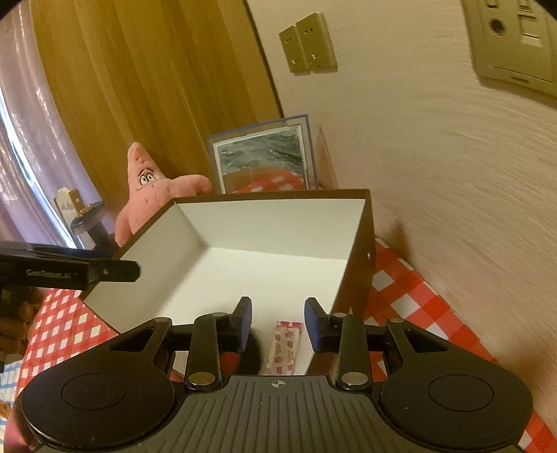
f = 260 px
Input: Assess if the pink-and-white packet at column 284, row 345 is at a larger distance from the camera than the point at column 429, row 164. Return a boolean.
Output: True
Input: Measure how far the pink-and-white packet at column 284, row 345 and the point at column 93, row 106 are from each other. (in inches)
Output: 24.6 in.
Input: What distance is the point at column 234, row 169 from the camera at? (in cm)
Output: 50.1 cm.
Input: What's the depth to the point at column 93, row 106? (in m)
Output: 0.435 m.
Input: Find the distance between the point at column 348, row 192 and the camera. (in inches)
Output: 11.2 in.
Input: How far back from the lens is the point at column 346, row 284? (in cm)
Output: 19.3 cm.
